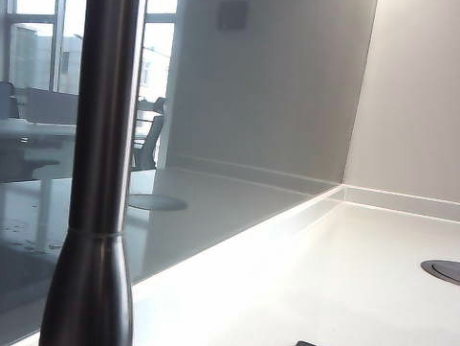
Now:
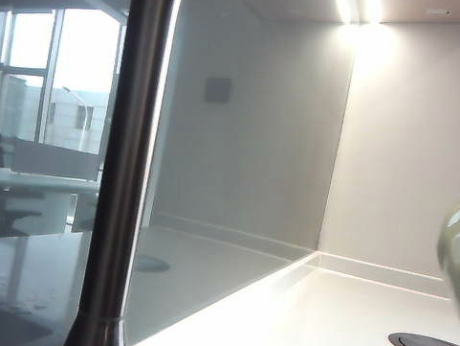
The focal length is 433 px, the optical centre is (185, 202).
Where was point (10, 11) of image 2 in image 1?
out of view
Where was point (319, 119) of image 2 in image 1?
[344, 39]
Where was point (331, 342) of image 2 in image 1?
[360, 272]
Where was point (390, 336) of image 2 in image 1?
[423, 264]
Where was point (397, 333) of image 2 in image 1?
[430, 260]
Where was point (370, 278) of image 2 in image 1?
[400, 209]
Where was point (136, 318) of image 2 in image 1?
[151, 251]
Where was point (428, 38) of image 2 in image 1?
out of view
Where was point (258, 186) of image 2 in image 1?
[278, 112]
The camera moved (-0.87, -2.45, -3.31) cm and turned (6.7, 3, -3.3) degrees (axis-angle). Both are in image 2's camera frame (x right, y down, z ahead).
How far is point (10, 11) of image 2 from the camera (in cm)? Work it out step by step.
In image 1: out of view, so can't triangulate
Depth ≈ 24.1 cm
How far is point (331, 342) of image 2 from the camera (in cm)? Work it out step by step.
In image 1: (360, 272)
Lens distortion: small
With the camera's turn undone = (360, 272) rotated by (-6.7, -3, 3.3) degrees = (333, 333)
Shift in y = 333 - 342 = -9 px, too small to triangulate
Depth ≈ 69.8 cm
